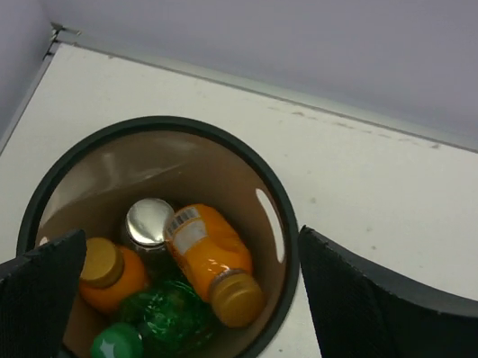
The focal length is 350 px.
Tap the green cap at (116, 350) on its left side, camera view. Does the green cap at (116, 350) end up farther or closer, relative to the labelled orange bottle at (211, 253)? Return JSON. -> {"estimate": "closer"}
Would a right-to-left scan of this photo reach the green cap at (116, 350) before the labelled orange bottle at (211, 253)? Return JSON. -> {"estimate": "no"}
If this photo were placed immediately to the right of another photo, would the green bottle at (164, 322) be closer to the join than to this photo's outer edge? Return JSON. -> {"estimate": "yes"}
